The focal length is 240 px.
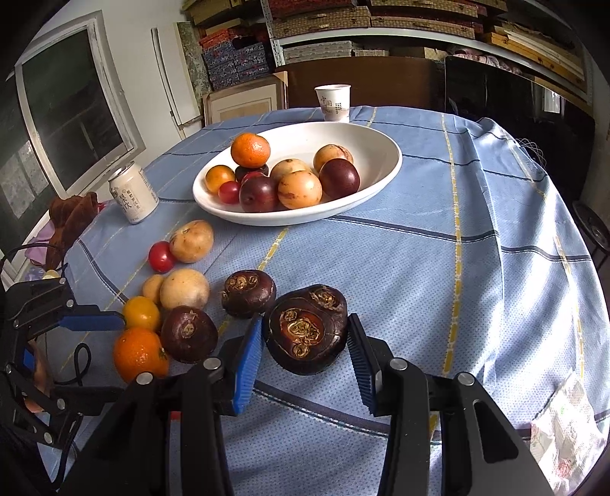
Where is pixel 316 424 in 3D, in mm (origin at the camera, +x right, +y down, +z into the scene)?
(6, 94, 111)

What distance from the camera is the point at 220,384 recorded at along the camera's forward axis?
2.74 inches

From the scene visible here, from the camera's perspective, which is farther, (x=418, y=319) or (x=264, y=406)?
(x=418, y=319)

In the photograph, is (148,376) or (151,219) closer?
(148,376)

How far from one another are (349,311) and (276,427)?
9.2 centimetres

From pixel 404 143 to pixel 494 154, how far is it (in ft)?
0.55

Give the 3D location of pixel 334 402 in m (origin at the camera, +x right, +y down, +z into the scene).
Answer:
(0.016, 0.083, 0.119)

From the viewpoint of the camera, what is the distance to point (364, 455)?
0.296 ft

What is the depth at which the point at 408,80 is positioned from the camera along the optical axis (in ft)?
2.72

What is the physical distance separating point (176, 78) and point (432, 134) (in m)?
1.62

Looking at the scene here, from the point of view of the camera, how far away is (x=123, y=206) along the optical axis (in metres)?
0.28

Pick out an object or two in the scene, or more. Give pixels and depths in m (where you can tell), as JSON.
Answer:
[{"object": "dark brown water chestnut", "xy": [307, 330]}, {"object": "white oval bowl", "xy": [366, 191], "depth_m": 0.186}]

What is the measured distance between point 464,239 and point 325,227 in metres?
0.13

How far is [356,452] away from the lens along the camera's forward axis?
9.3 cm

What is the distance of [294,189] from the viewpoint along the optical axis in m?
0.20

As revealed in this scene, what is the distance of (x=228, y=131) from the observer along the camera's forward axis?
541mm

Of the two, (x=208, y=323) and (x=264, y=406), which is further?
(x=208, y=323)

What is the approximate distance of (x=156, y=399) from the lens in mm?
56
